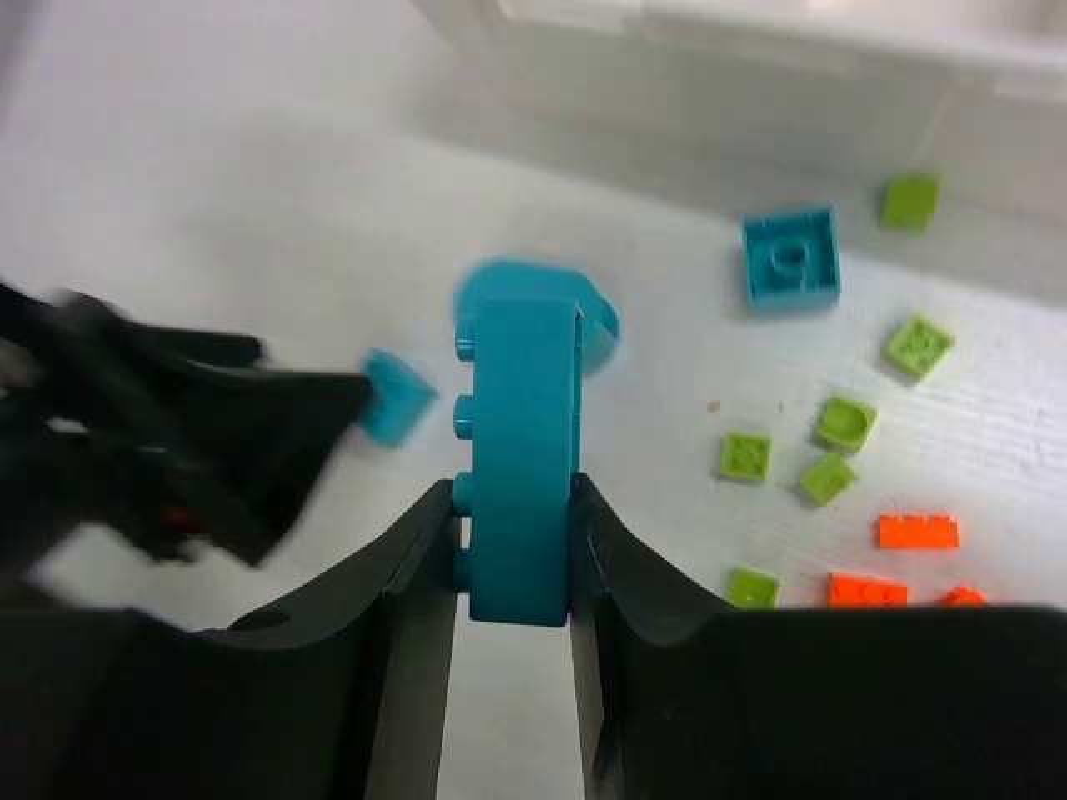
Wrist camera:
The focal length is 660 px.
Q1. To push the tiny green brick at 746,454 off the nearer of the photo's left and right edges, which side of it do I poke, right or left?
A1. left

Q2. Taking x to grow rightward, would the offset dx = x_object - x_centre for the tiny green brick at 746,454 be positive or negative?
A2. positive

